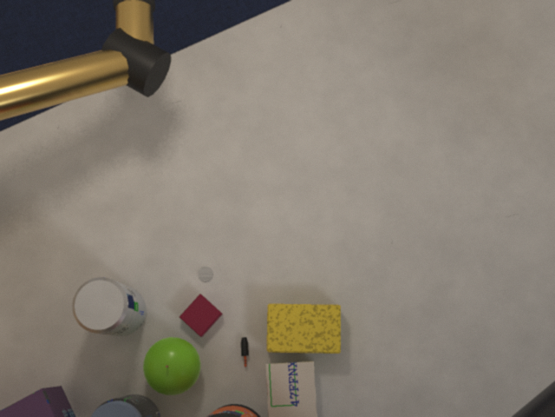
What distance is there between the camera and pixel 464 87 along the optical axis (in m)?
1.039

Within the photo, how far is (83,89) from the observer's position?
83.3 centimetres

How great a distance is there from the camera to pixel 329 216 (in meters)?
1.005

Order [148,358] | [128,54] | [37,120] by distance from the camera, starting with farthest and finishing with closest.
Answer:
[37,120]
[148,358]
[128,54]

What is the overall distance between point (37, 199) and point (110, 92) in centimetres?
18.1

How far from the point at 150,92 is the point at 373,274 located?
0.377 meters

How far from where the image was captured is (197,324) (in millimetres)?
958

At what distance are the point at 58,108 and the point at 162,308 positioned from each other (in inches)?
12.68

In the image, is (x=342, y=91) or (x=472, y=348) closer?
(x=472, y=348)

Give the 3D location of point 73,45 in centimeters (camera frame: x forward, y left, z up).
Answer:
(193.8, 53.8, 42.8)

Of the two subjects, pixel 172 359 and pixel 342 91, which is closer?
pixel 172 359

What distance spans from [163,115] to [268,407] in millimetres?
422

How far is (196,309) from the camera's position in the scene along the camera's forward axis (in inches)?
37.88

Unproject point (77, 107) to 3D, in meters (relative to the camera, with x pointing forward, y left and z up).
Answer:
(1.042, 0.283, 0.143)

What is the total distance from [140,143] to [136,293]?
0.214m

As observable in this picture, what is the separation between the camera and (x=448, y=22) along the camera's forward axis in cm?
105.8

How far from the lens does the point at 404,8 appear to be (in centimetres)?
106.4

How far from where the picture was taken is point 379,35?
1056 millimetres

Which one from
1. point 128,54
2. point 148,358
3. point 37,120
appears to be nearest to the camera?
point 128,54

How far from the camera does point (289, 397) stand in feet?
3.056

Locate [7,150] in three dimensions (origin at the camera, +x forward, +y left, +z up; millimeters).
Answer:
(1031, 378, 81)

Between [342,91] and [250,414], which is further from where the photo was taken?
[342,91]

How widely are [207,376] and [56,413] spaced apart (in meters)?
0.193
